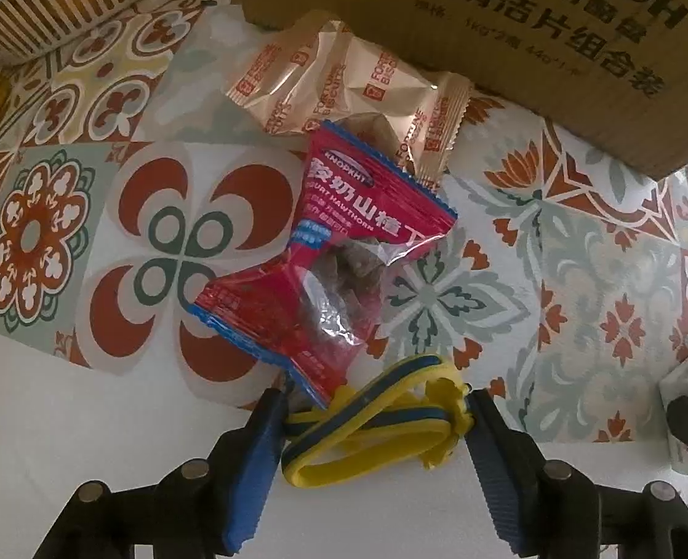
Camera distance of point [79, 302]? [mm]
About 130 mm.
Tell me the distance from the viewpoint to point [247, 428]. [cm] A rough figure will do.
Its depth is about 9 cm.
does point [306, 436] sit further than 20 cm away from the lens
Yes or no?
No
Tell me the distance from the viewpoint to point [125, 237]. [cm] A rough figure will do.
It's roughly 14 cm from the lens.
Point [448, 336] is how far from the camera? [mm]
Close to 129 mm.
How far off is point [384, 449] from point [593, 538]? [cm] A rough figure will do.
Best guess: 7 cm.
